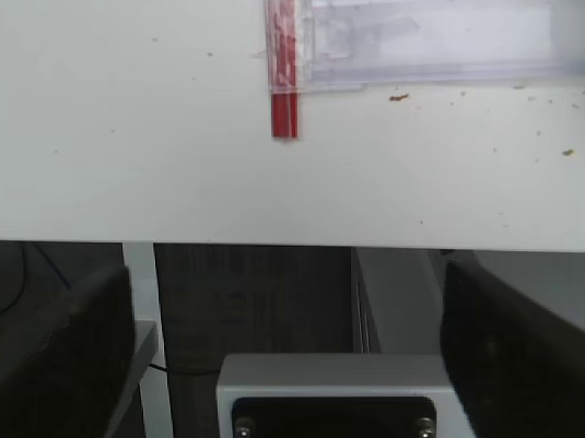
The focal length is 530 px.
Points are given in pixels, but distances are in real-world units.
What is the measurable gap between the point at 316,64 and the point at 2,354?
15.5 centimetres

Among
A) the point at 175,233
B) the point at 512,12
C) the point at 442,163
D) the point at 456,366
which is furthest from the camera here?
the point at 175,233

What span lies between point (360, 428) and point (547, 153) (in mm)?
129

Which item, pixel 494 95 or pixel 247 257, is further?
pixel 247 257

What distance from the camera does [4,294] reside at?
131.3 cm

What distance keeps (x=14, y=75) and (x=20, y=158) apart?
3.6 cm

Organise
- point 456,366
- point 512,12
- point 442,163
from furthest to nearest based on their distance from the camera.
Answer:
point 442,163, point 512,12, point 456,366

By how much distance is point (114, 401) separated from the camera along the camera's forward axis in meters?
0.111

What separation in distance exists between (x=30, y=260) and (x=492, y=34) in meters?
1.286

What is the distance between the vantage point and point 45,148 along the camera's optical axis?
22.8 centimetres

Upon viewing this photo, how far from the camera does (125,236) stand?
24.0 cm

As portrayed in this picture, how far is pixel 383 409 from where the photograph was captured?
22.4 centimetres

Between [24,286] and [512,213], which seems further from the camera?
[24,286]

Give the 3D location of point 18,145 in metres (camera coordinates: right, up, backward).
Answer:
(-0.118, 0.032, -0.229)

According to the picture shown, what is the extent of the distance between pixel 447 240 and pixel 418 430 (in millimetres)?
77

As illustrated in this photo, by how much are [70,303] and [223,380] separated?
0.481 feet

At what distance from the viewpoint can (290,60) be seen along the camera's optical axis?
20.4cm

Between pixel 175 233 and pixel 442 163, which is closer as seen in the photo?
pixel 442 163

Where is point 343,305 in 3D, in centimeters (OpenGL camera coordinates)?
(11.1, -18.6, -118.0)

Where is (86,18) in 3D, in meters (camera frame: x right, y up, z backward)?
(-0.081, 0.079, -0.206)

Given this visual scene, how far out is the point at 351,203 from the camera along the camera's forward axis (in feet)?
0.734

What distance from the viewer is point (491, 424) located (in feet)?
0.329

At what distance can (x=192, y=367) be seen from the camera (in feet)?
4.232
